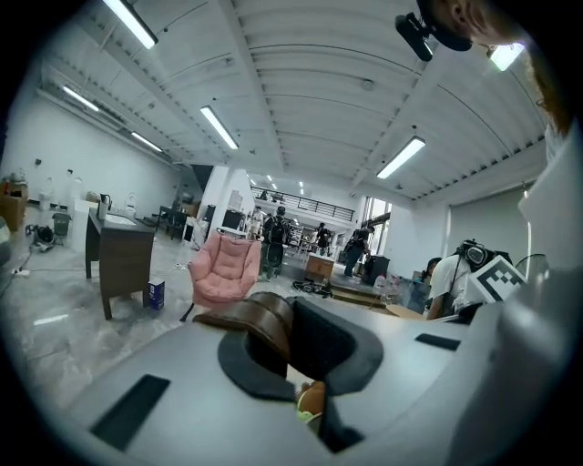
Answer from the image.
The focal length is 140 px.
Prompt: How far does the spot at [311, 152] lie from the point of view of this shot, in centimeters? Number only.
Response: 265.7

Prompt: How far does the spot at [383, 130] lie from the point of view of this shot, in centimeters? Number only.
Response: 150.0

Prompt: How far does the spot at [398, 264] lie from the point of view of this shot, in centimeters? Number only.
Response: 326.3

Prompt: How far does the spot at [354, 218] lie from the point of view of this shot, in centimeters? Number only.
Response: 482.9

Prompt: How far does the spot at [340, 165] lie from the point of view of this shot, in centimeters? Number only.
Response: 281.4

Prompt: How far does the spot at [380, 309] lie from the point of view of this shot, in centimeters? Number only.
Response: 232.8

